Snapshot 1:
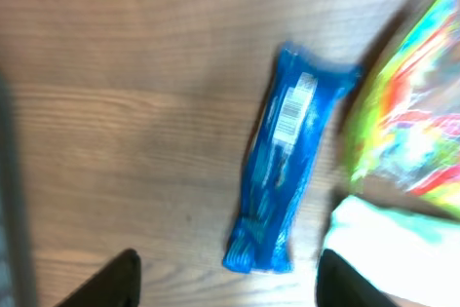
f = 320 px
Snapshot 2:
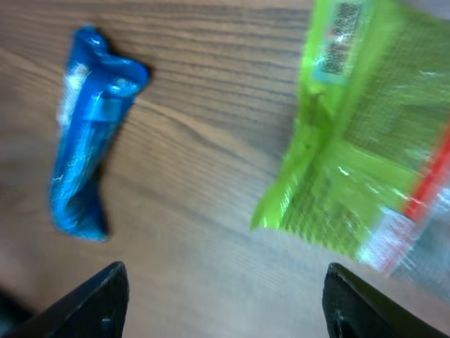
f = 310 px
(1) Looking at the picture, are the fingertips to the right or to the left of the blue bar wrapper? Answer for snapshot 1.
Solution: Left.
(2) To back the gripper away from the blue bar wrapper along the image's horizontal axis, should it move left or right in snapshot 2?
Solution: Right.
